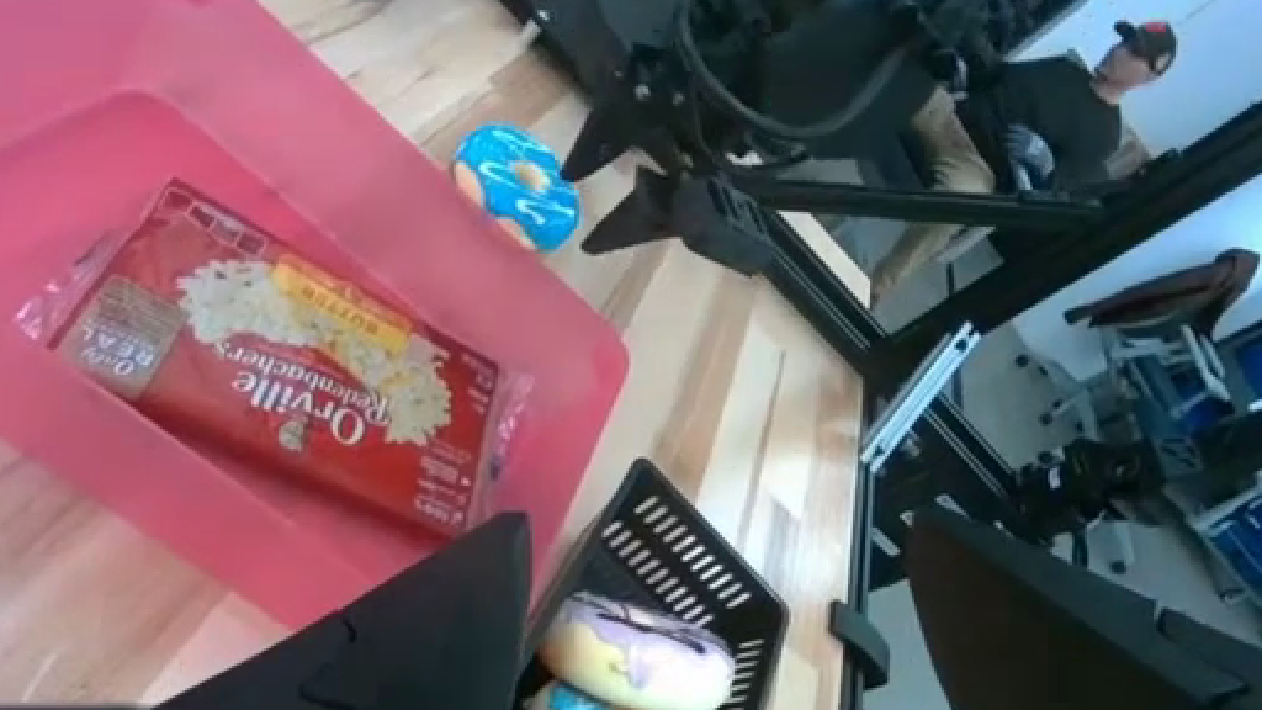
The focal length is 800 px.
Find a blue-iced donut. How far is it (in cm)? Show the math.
Location: (501, 166)
Edges: (466, 136), (573, 227)
Span in the image = √((573 − 466)² + (227 − 136)²) = 140 px
True span ≈ 8.0 cm
Distance from the camera = focal length × true span / span in the image = 800 × 8.0 / 140 = 45.7 cm
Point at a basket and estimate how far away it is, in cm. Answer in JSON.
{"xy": [656, 560], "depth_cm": 39.5}
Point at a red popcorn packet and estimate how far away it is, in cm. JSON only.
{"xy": [255, 348], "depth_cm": 30.8}
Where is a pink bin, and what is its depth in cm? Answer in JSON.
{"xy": [92, 85], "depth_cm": 32.2}
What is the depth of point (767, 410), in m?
0.602
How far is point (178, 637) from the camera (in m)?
0.260
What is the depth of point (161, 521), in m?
0.257
